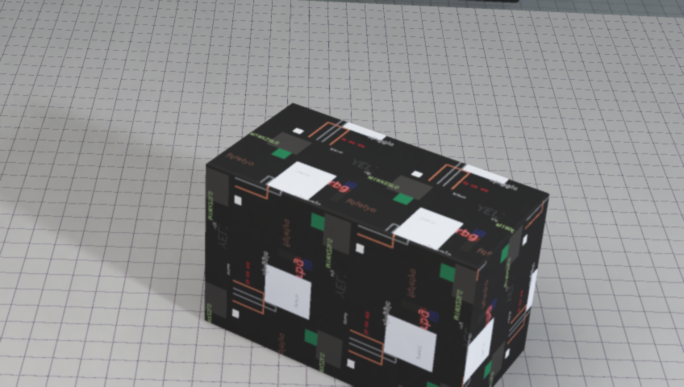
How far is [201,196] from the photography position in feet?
2.325

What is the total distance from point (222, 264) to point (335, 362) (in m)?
0.064

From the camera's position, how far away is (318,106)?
31.24 inches

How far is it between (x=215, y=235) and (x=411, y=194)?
88mm

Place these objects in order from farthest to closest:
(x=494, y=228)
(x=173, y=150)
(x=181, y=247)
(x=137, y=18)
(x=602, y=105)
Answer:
(x=137, y=18), (x=602, y=105), (x=173, y=150), (x=181, y=247), (x=494, y=228)

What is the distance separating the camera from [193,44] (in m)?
0.849

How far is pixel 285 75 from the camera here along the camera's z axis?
823mm

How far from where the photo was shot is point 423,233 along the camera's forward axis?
0.544 meters

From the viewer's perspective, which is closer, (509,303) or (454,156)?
(509,303)

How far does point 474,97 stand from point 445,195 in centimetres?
25.3

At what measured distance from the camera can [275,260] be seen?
58.2 centimetres

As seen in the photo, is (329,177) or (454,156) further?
(454,156)

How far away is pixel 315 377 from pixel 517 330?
0.088 meters

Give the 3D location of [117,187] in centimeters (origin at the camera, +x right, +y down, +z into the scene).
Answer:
(-11.3, -0.3, 71.1)

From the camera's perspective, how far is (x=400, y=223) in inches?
21.62

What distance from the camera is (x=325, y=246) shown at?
1.850 ft

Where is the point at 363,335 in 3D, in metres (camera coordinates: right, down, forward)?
(0.009, 0.058, 0.575)
